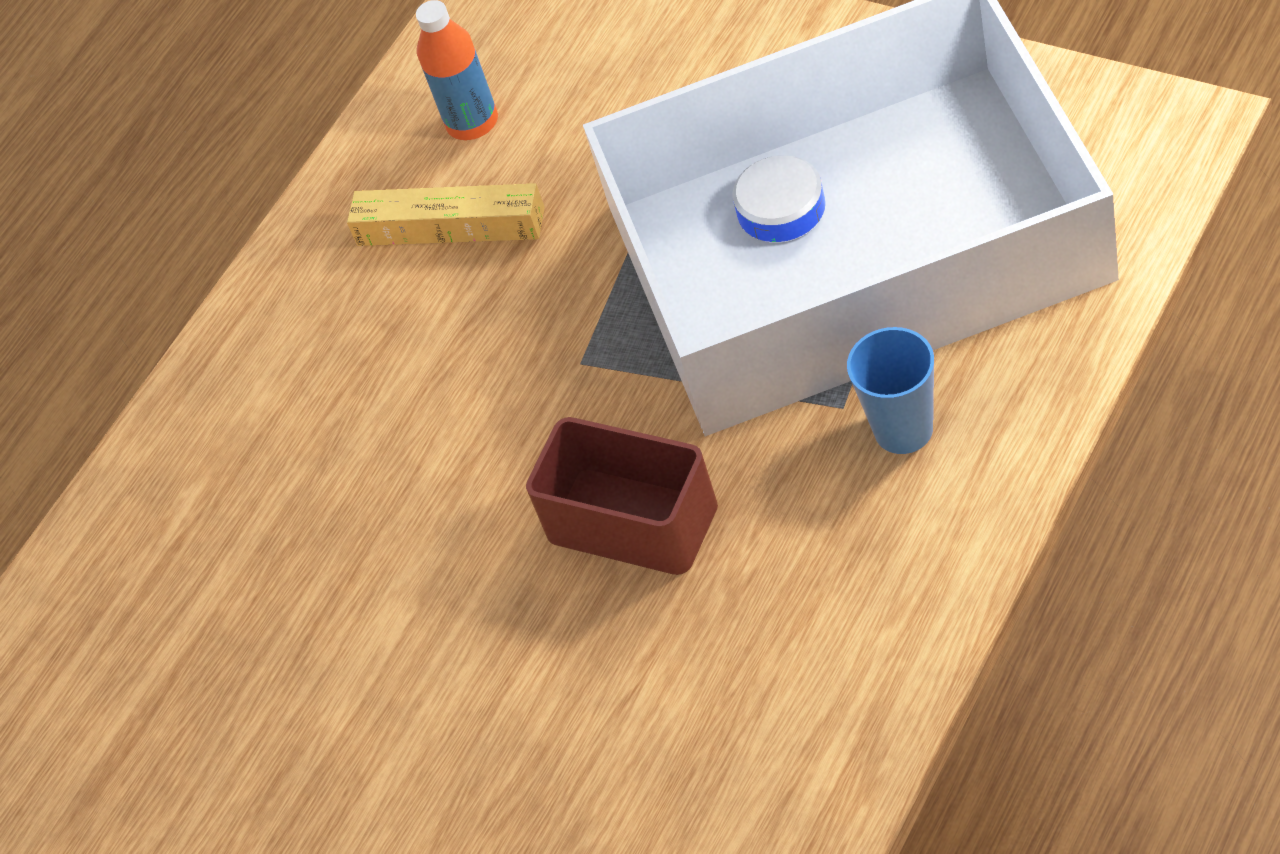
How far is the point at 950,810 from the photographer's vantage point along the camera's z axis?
8.850ft

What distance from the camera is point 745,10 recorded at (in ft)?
8.21

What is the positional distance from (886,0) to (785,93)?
115.2cm

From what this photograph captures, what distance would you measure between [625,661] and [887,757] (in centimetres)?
24.5

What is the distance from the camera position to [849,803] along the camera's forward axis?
1.97 metres

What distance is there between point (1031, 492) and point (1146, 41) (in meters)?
1.36

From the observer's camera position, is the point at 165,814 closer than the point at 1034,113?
Yes

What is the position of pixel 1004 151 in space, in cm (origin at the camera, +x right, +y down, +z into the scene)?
(34.5, -26.1, 232.1)

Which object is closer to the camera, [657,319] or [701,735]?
[701,735]

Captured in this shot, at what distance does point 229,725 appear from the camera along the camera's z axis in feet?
6.98

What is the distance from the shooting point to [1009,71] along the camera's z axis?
2298mm

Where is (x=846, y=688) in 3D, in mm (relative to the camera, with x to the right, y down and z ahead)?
(171, 216, 2027)

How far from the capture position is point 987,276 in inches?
84.66

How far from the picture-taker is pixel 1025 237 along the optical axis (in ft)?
6.97

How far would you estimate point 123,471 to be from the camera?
2.31 m

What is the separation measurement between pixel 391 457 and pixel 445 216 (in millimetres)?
259
